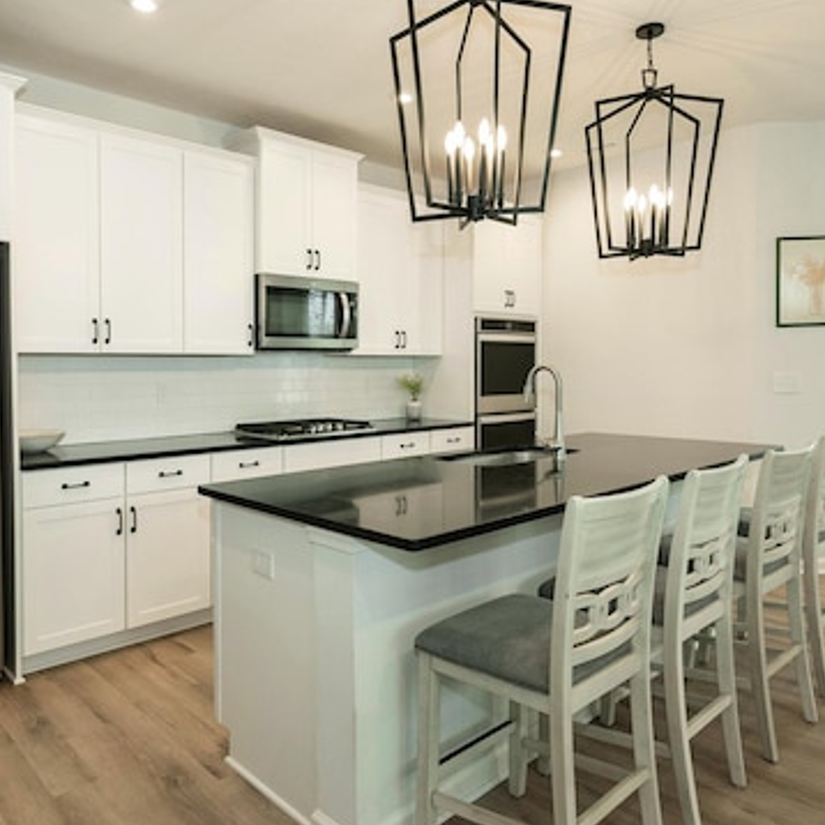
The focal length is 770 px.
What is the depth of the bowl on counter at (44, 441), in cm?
352.0
